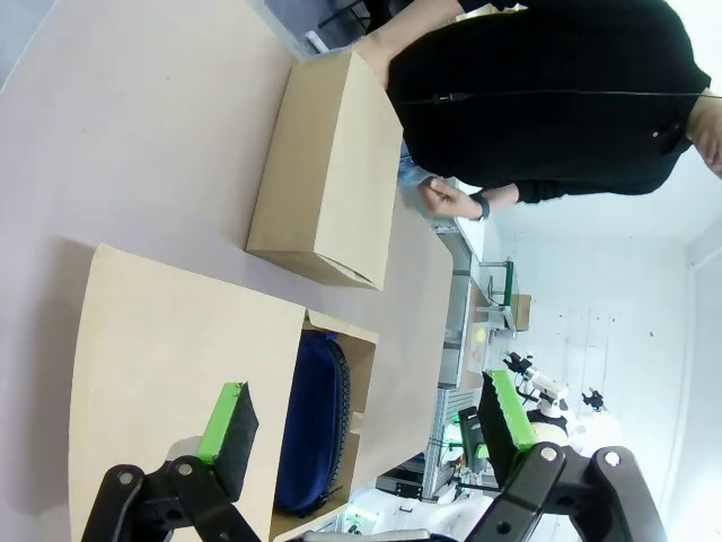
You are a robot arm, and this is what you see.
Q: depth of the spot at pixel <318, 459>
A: Close to 42.0 cm.
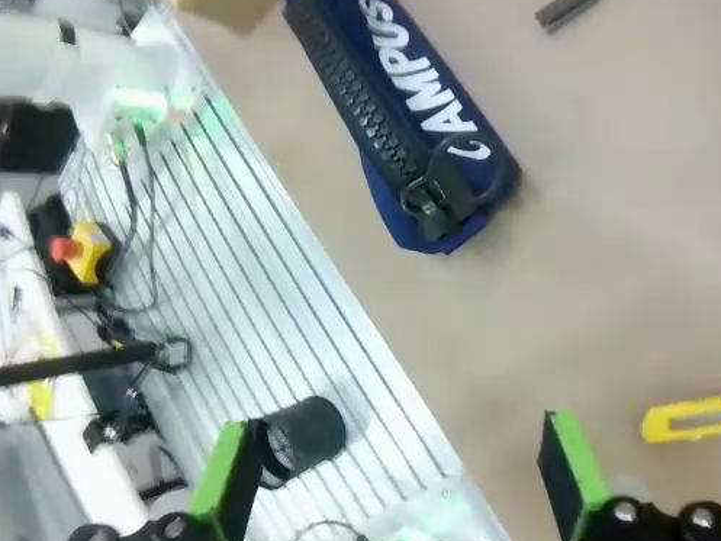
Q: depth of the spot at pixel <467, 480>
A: Close to 48.7 cm.
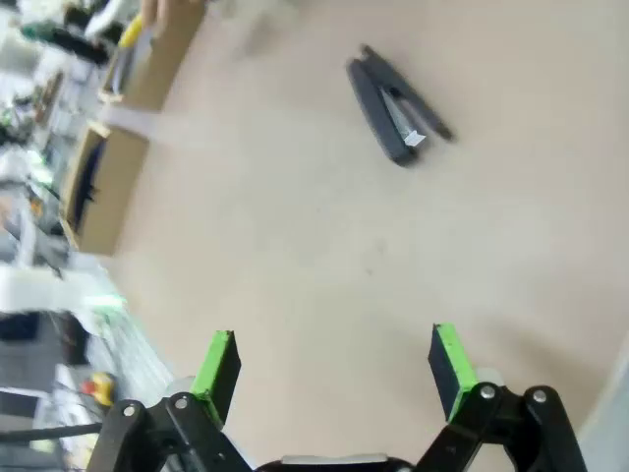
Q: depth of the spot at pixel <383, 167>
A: Close to 30.9 cm.
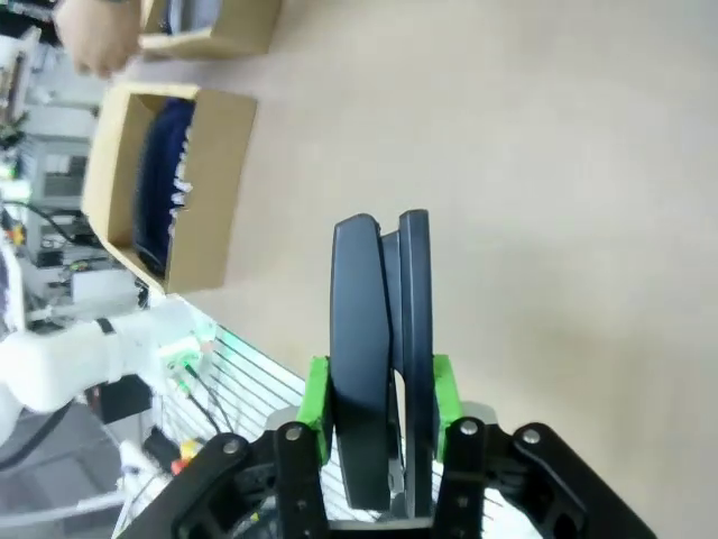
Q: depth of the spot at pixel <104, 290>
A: Close to 218.4 cm.
